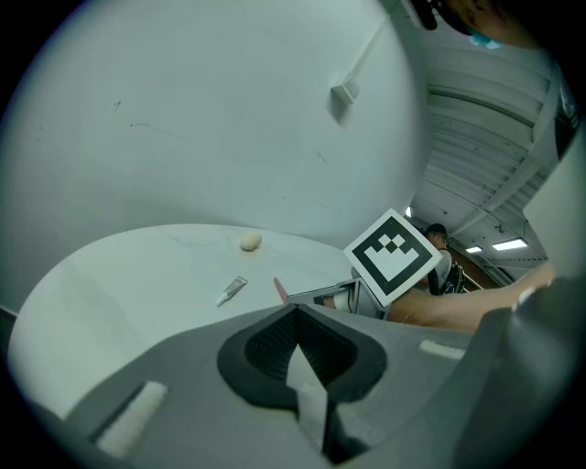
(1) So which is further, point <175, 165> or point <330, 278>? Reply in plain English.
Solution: I think point <330, 278>.
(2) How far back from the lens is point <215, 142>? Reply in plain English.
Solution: Close to 26.1 centimeters.
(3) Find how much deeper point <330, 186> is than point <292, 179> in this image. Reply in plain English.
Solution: Around 11.1 centimeters deeper.
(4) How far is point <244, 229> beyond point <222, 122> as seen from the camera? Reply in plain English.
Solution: Just about 15.0 centimeters.
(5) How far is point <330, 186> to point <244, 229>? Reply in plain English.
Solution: Looks like 38.4 centimeters.
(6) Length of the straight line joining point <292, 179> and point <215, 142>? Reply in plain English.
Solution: I'd say 25.2 centimeters.
